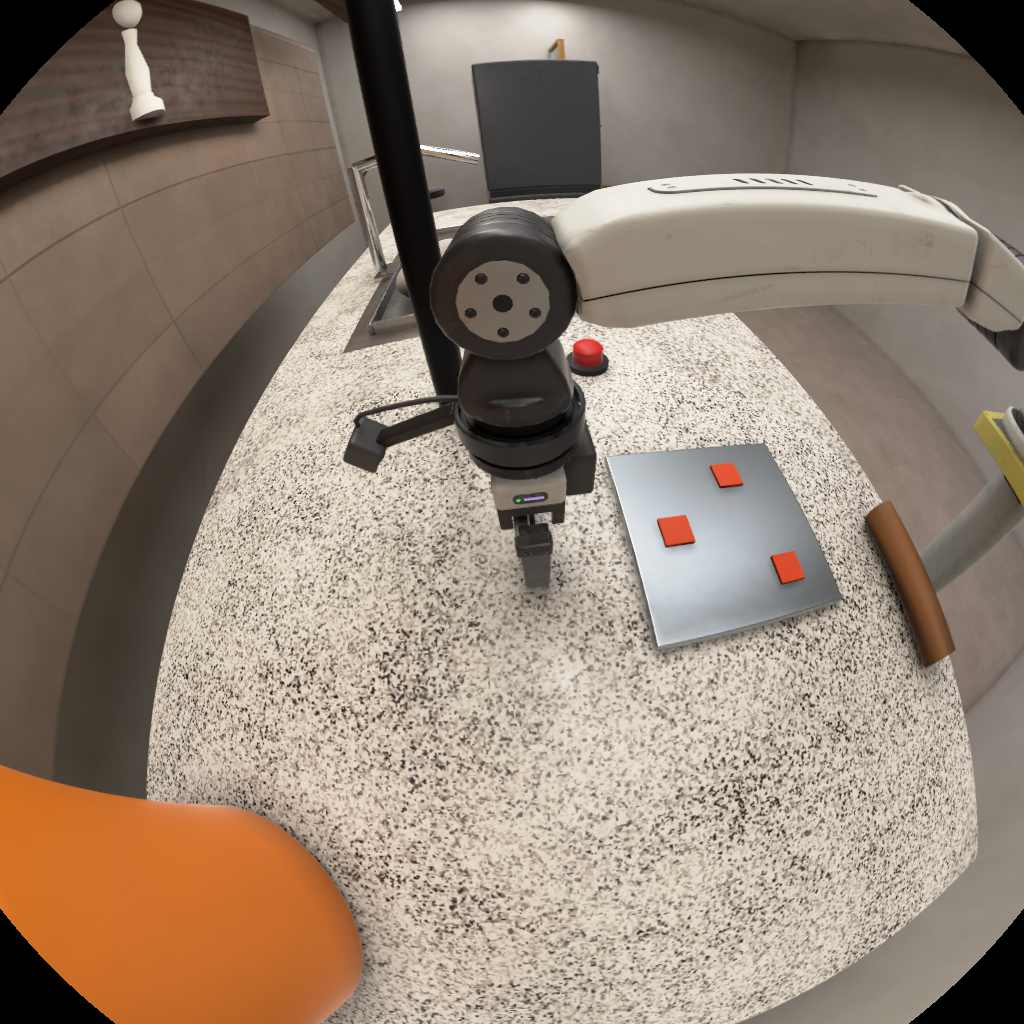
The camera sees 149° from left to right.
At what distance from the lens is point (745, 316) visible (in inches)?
89.84

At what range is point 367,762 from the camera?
8.54 inches

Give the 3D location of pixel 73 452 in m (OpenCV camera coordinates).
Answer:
(-0.687, -0.093, 0.324)

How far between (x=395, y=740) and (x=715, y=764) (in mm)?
216

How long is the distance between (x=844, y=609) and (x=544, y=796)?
281mm

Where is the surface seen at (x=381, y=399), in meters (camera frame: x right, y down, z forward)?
(-0.159, -0.137, 0.444)

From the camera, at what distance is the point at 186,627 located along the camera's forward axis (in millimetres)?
282

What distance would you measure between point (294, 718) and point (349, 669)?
63mm

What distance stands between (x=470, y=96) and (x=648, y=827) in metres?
4.08

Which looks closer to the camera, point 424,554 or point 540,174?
point 424,554

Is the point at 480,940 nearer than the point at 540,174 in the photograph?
Yes

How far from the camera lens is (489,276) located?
11.6 cm

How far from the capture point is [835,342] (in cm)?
210.4

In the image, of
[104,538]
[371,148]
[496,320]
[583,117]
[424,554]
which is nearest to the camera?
[496,320]

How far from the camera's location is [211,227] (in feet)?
1.91

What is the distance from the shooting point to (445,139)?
7.349 feet

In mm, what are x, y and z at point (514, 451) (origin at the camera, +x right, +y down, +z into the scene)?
(1, -28, 179)

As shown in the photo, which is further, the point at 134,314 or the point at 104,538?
the point at 134,314

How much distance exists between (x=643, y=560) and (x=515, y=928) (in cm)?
28.0

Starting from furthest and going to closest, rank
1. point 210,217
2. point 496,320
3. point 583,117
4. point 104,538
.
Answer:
point 583,117, point 210,217, point 104,538, point 496,320

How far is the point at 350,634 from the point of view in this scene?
275 millimetres

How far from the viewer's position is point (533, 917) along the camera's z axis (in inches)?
5.81

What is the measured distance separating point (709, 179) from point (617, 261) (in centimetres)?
6.8
